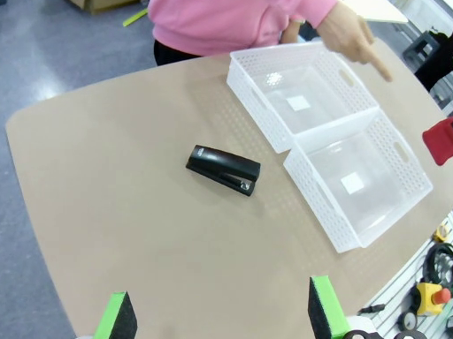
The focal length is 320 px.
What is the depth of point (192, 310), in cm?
44.3
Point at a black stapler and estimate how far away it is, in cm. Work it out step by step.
Position in the image: (234, 171)
Endpoints: (191, 154), (256, 180)
Apparent size = sqrt((256 - 191)^2 + (180 - 154)^2) = 70 px
Actual size: about 11.0 cm
Distance from the camera = focal length * actual size / apparent size = 320 * 11.0 / 70 = 50.3 cm
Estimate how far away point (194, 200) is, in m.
0.513
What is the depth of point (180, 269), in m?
0.465
